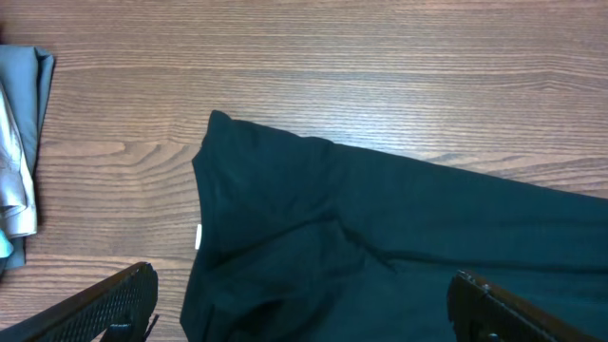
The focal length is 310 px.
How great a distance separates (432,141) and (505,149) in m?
0.085

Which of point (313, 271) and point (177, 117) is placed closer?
point (313, 271)

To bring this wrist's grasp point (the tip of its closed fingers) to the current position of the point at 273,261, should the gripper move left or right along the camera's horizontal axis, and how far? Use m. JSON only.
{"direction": "left", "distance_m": 0.031}

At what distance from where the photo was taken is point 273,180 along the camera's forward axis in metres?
0.318

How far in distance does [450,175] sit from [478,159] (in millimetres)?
48

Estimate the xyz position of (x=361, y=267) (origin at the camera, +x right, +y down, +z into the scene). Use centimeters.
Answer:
(5.8, 9.8, 31.6)

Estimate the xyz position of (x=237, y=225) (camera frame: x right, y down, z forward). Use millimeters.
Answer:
(-68, 54, 311)

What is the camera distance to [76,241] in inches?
12.68

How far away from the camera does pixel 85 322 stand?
66mm

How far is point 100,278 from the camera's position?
12.50 inches

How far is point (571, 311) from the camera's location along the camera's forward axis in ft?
1.027

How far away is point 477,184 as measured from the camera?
1.076ft

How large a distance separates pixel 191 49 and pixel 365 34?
203 mm

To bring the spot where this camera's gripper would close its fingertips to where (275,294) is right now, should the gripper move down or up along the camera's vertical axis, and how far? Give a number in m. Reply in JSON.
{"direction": "down", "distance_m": 0.088}

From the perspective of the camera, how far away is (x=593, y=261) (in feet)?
1.055

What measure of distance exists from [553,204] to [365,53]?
268mm

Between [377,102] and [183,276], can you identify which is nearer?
[183,276]

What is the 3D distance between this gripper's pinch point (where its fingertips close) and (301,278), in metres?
0.225

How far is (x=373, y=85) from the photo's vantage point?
35.4 centimetres

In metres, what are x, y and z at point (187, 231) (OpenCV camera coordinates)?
(-0.125, 0.063, 0.327)

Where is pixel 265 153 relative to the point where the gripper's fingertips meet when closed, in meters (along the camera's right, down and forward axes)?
(-0.040, -0.053, 0.223)

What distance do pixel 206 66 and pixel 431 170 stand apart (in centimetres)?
27.6

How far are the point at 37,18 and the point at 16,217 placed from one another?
23.0 cm

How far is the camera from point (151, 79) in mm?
348

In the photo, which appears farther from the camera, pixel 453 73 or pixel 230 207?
pixel 453 73
